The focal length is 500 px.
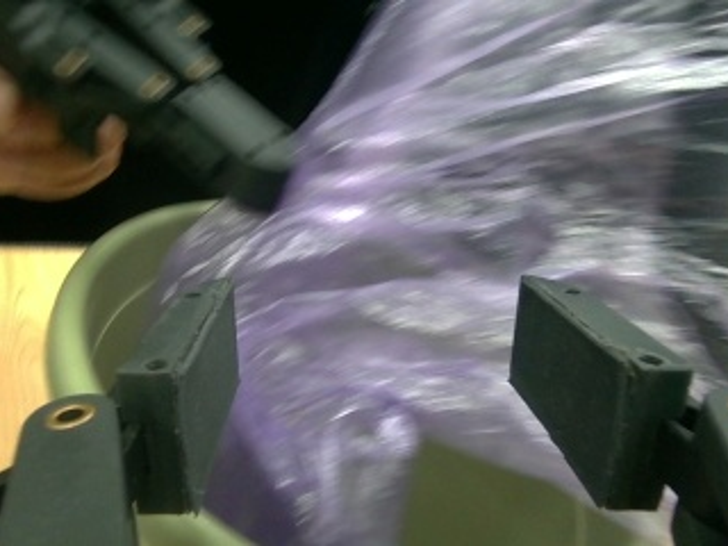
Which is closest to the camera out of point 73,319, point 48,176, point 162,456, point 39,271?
point 162,456

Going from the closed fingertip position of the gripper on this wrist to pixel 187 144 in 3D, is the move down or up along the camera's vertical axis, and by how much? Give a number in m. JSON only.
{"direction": "up", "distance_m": 0.047}

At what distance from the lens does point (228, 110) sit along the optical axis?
151 millimetres

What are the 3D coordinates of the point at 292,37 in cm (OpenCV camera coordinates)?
(-19.4, -63.5, 131.8)

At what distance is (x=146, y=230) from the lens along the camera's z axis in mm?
199

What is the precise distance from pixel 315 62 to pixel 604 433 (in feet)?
4.808

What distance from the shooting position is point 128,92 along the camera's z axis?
0.140 metres

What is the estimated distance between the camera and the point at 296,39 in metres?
1.328

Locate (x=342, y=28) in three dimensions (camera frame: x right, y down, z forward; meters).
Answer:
(-0.062, -0.683, 1.374)

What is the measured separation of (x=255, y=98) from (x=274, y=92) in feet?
0.188

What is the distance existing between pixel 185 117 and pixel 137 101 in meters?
0.014

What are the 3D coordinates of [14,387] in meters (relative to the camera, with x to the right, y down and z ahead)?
(-0.249, 0.082, 0.334)

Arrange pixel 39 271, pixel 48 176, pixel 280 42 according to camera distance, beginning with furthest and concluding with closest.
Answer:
pixel 280 42 → pixel 39 271 → pixel 48 176

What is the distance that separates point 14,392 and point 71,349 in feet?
0.887

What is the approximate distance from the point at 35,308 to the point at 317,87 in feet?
3.894

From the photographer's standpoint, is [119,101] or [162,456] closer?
[162,456]

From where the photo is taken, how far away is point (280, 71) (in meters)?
1.356

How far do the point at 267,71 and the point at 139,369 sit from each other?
1.413m

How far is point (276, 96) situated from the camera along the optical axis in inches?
54.88

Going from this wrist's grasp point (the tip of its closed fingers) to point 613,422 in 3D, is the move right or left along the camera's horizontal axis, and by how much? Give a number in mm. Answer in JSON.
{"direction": "right", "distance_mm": 35}

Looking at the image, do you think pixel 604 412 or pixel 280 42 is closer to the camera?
pixel 604 412

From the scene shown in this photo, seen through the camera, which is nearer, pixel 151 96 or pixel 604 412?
pixel 604 412

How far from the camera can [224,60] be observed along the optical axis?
49.48 inches

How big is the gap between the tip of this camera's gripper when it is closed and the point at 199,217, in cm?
14.0

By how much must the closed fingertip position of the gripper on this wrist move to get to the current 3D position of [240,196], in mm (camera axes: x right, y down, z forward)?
(-41, -31, 45)

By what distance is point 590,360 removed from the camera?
0.079 m

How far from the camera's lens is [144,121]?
14.7 centimetres
